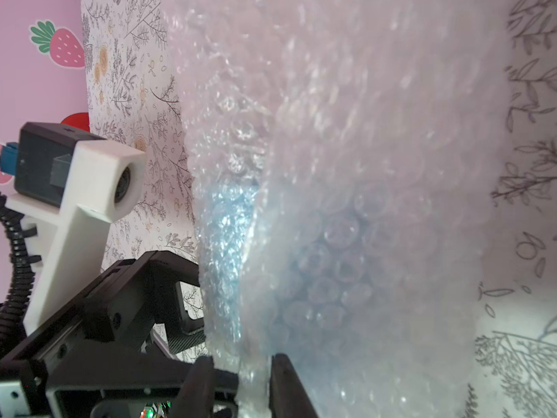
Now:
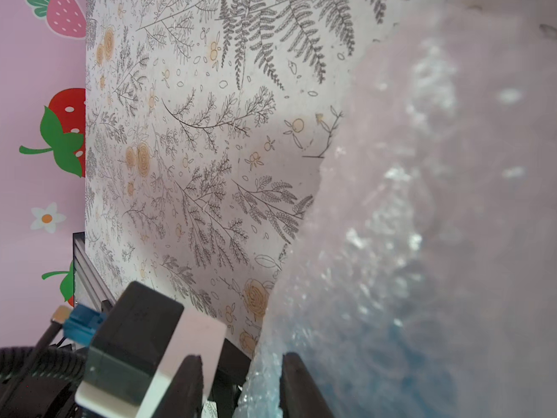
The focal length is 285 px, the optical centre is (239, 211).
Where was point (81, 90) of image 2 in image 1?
[85, 113]
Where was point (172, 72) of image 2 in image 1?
[156, 60]
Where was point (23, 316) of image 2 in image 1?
hidden
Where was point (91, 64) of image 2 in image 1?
[91, 85]
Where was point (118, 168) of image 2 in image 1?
hidden
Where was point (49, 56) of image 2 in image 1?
[54, 86]
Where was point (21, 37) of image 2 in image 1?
[29, 72]
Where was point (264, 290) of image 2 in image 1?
hidden
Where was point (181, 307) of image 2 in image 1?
moved
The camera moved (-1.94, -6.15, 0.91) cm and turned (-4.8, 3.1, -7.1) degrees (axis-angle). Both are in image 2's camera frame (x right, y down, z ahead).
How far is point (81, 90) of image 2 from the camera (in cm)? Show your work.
Match in image 1: (85, 113)
Lens distortion: small, but non-square pixels can throw off triangulation
Depth ≈ 55.9 cm
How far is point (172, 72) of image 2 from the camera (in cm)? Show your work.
Match in image 1: (156, 60)
Lens distortion: small, but non-square pixels can throw off triangulation
Depth ≈ 28.5 cm
